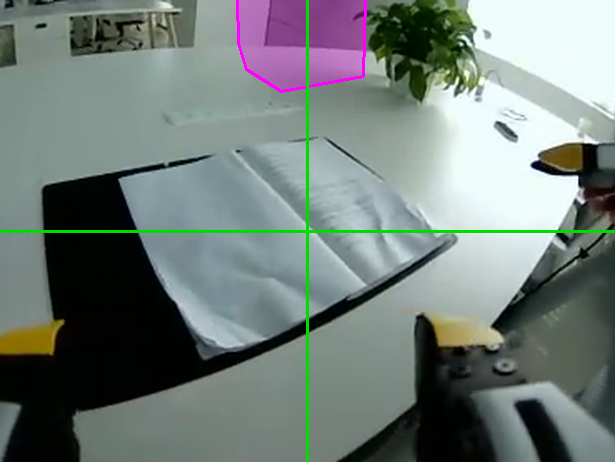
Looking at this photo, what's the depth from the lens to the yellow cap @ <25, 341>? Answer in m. 0.076
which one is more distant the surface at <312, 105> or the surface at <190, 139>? surface at <312, 105>
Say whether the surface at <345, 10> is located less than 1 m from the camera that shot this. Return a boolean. false
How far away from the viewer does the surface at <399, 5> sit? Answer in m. 0.826
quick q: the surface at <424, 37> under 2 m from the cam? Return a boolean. true
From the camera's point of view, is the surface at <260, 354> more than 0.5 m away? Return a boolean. false
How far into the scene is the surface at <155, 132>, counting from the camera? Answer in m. 0.541
